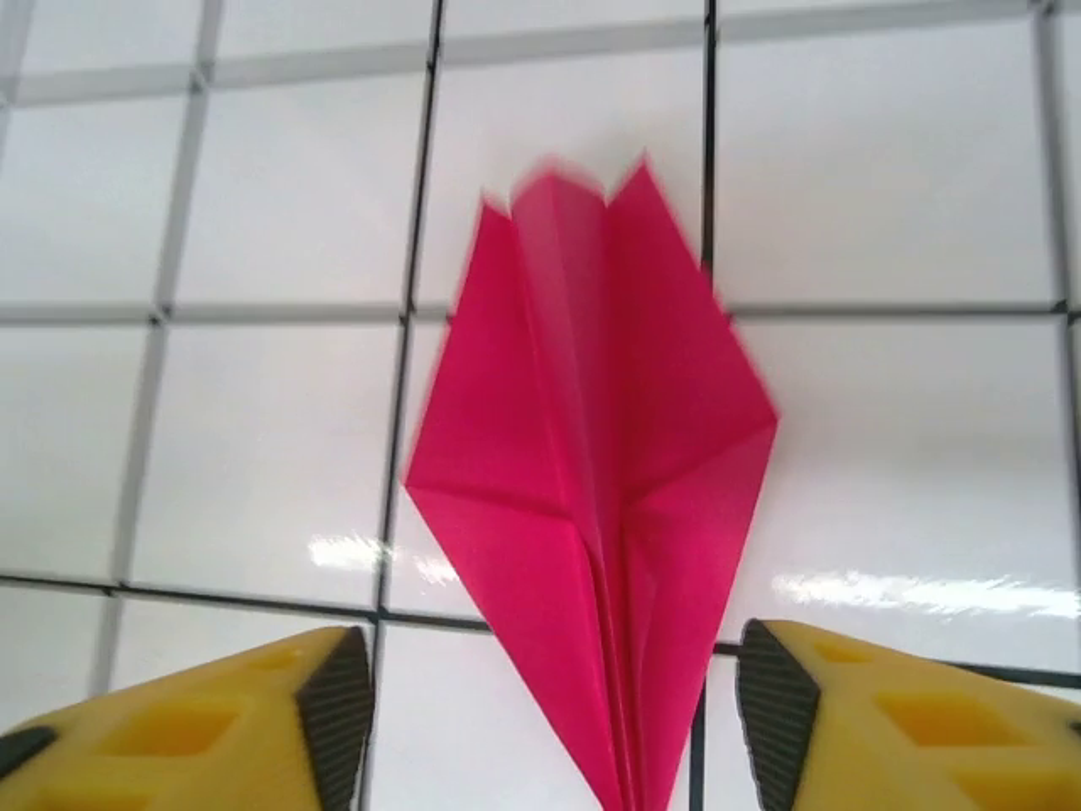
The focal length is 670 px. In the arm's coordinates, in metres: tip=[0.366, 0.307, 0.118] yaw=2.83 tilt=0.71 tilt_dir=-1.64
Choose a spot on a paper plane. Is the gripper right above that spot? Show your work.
Paper plane: at (583, 507)
Spot straight below the gripper: (620, 613)
Error right in the picture ≈ -0.009 m
Error up in the picture ≈ 0.028 m
Picture right, in the arm's axes = (cos(yaw), sin(yaw)) = (cos(2.83), sin(2.83)) = (-0.952, 0.307)
Picture up, in the arm's axes = (-sin(yaw), cos(yaw)) = (-0.307, -0.952)
Move = error right * picture right + error up * picture up = -0.009 * (-0.952, 0.307) + 0.028 * (-0.307, -0.952) = (0.000, -0.029) m
Target = tip + move = (0.366, 0.307) + (0.000, -0.029) = (0.366, 0.278) m
Distance to move = sqrt(0.000^2 + (-0.029)^2) = 0.029 m
Lined up (within 0.02 m)? 0.029 >= 0.02, so no
